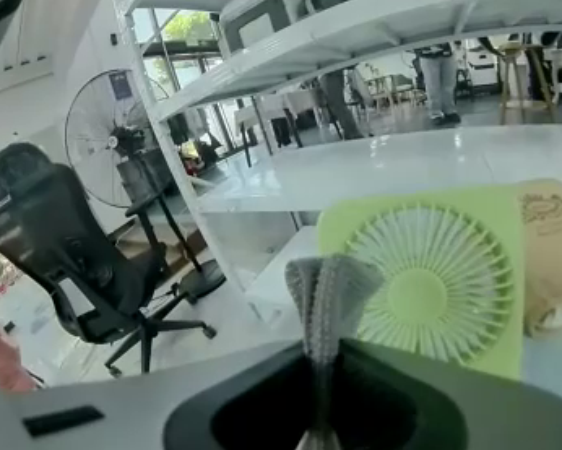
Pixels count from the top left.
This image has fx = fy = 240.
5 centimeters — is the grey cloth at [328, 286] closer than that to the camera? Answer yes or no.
No.
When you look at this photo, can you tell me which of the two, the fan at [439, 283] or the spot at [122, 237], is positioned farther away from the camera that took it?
The spot at [122, 237].
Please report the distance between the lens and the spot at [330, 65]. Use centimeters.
92.1 centimeters.
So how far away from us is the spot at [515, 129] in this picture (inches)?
23.9 inches.
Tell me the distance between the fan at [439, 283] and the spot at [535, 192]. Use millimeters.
268 millimeters.
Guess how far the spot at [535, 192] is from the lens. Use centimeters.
21.9 centimeters.
